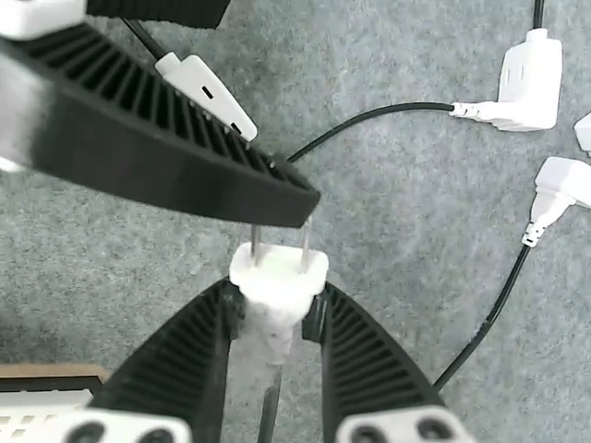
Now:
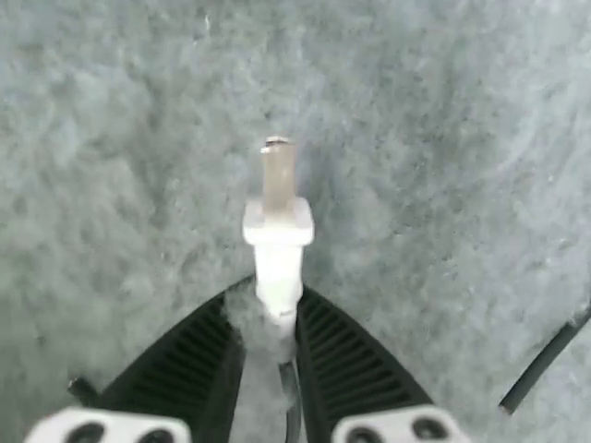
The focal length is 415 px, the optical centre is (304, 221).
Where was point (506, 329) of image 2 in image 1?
[431, 349]
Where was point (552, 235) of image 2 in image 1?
[448, 291]
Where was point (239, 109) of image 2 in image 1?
[269, 239]
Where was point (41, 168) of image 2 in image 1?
[178, 274]
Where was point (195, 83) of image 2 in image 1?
[248, 229]
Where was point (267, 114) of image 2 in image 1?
[282, 240]
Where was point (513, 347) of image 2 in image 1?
[439, 361]
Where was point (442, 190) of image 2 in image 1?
[378, 270]
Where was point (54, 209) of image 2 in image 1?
[183, 294]
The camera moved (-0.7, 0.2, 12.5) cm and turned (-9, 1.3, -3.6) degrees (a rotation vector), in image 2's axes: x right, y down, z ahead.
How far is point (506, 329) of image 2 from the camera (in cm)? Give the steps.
Same point in image 1: (431, 349)
Lens distortion: small
With the camera's turn undone = (431, 349) rotated by (9, -1.3, 3.6) degrees = (410, 287)
Disparity in x = 410 - 506 = -96 px
Pixels from centre = 410 - 304 = 106 px
Depth = (focal length * move right - pixels from centre * move ahead) / disparity = (415 * (-0.7) - 106 * 12.5) / (-96) = (-290.5 - 1325) / (-96) = -1615.5 / (-96) = 16.8 cm
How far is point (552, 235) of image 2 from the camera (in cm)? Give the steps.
Same point in image 1: (448, 291)
Lens distortion: small
With the camera's turn undone = (448, 291) rotated by (9, -1.3, 3.6) degrees = (433, 233)
Disparity in x = 433 - 552 = -119 px
Pixels from centre = 433 - 304 = 129 px
Depth = (focal length * move right - pixels from centre * move ahead) / disparity = (415 * (-0.7) - 129 * 12.5) / (-119) = (-290.5 - 1612.5) / (-119) = -1903 / (-119) = 16.0 cm
